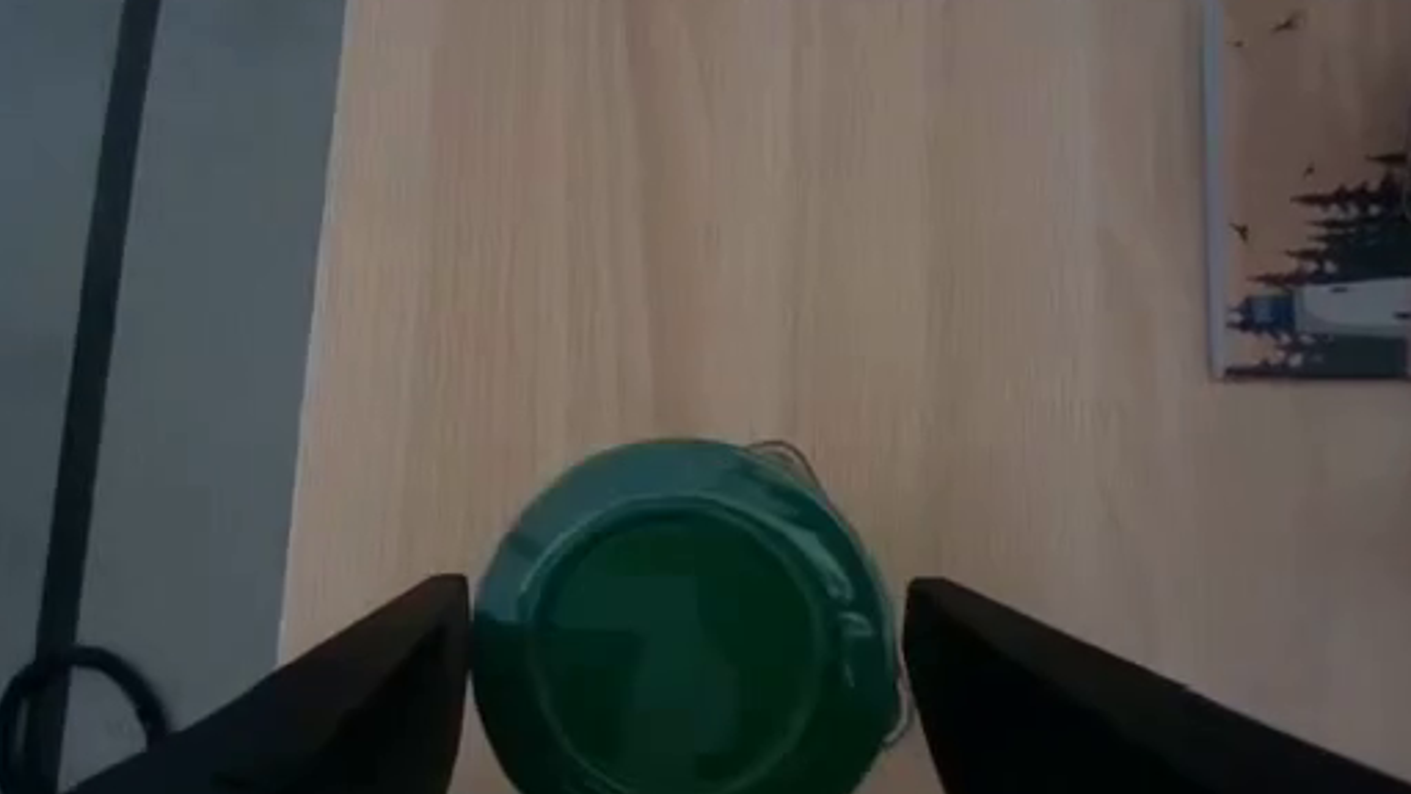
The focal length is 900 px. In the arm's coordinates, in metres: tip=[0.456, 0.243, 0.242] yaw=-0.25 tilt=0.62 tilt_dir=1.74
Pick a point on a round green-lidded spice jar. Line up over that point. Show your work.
Round green-lidded spice jar: pixel (679, 657)
Where the gripper would land: (694, 618)
Gap right in the image ≈ 0.000 m
Gap up in the image ≈ -0.005 m
Image right, in the arm's axes = (cos(yaw), sin(yaw)) = (cos(-0.25), sin(-0.25)) = (0.969, -0.247)
Image up, in the arm's axes = (-sin(yaw), cos(yaw)) = (0.247, 0.969)
Move = gap right × image right + gap up × image up = 0.000 × (0.969, -0.247) + (-0.005) × (0.247, 0.969) = (-0.001, -0.005) m
Goal = tip + move = (0.456, 0.243) + (-0.001, -0.005) = (0.455, 0.238) m
Distance to move = √((-0.001)² + (-0.005)²) = 0.005 m
Lined up to begin with (within 0.02 m)? 0.005 < 0.02, so yes
